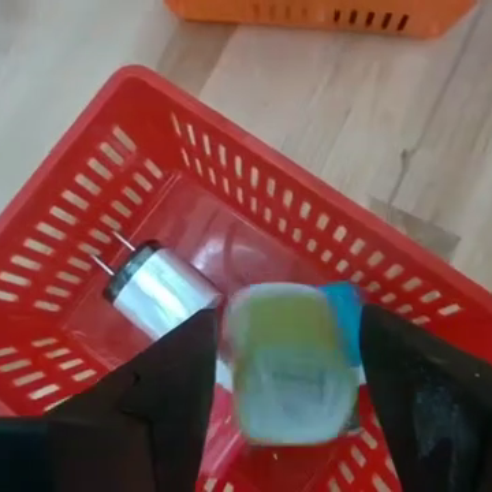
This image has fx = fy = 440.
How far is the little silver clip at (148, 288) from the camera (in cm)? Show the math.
Physical size ≈ 2.9 cm
Endpoints: (125, 316), (177, 256)
Size in the image = √((177 − 125)² + (316 − 256)²) = 79 px
Depth = focal length × physical size / size in the image = 440 × 2.9 / 79 = 16.2 cm
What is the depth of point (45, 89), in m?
0.214
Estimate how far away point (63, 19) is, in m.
0.220
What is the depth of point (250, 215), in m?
0.185
